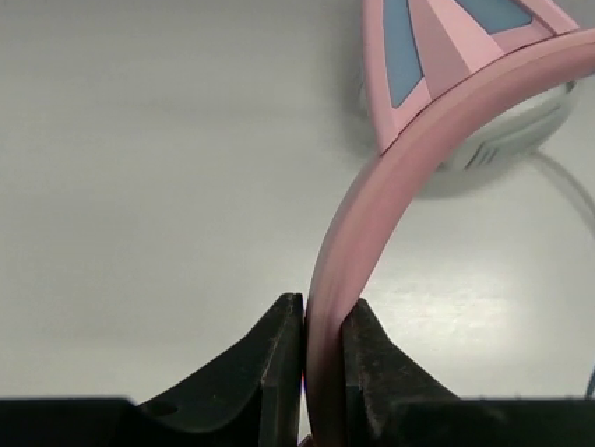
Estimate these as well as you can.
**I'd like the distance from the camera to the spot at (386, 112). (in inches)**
It's about 4.8 in away.

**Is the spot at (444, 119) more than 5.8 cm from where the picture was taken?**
yes

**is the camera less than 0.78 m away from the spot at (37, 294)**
yes

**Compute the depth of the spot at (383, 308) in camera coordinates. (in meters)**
About 0.395 m.

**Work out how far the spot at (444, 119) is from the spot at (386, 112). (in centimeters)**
Just about 1.3 cm.

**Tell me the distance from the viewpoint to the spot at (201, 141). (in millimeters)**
432 mm.

